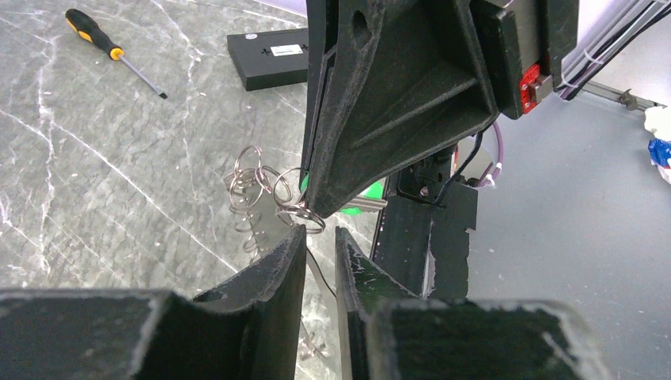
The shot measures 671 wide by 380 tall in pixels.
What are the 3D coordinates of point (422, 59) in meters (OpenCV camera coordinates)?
(0.029, -0.044, 0.112)

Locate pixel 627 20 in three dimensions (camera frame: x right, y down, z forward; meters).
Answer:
(0.461, -0.270, 0.532)

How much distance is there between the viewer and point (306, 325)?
34.2cm

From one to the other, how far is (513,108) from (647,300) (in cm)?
49.6

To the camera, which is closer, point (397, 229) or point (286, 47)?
point (397, 229)

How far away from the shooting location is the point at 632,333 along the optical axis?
0.405 meters

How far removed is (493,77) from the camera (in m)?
0.108

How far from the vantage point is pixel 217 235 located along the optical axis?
1.229ft

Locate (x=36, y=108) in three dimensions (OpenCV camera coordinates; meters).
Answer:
(-0.368, -0.103, 0.416)

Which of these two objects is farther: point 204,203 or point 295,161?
point 295,161

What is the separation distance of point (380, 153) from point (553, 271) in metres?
0.410

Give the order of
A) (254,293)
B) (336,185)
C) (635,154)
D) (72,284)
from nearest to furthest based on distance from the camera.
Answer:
(254,293) → (336,185) → (72,284) → (635,154)

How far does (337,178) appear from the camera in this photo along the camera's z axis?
132 millimetres

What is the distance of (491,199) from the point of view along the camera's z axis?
47.3 centimetres

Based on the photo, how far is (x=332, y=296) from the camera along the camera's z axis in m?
0.363

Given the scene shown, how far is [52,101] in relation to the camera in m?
0.426

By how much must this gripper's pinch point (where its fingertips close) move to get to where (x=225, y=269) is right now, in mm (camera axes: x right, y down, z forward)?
(-108, 64, 208)

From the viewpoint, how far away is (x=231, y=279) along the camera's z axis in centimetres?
8.7

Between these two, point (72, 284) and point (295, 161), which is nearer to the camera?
point (72, 284)

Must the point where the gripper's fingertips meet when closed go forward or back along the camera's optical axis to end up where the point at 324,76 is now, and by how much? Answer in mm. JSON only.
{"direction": "back", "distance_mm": 35}

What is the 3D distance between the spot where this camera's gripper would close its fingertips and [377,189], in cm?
3.6

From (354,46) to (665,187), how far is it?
0.718m

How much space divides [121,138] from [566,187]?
24.61 inches

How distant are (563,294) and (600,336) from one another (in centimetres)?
5.6

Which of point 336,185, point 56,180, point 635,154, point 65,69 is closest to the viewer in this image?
point 336,185

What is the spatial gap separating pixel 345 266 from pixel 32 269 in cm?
37.2

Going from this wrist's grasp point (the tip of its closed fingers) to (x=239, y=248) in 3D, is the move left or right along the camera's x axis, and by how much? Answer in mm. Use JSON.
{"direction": "left", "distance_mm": 98}
